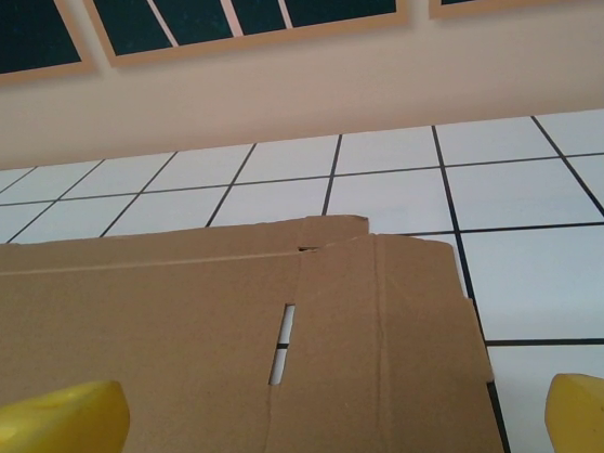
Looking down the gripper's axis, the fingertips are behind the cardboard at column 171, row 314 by 15.9 centimetres.
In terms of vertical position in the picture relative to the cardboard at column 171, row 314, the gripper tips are further down.
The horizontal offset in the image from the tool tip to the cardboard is 10.2 centimetres left.
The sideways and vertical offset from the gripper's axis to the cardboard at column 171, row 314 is 10.2 centimetres left and 9.3 centimetres down.
